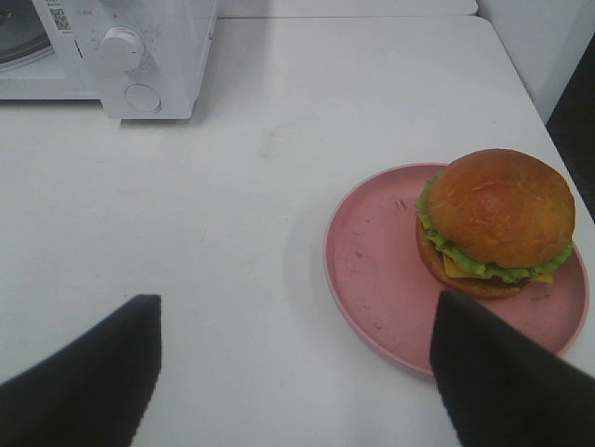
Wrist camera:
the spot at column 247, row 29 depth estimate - 0.671 m.
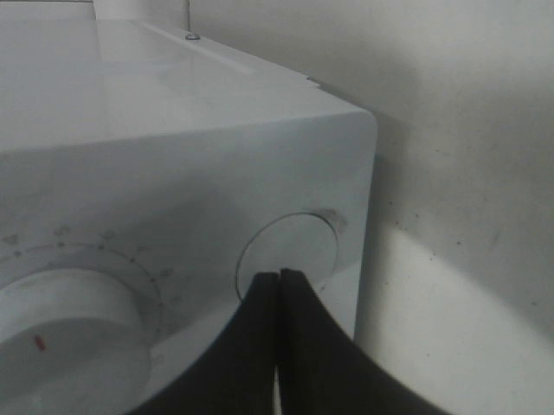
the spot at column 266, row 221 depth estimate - 0.119 m.
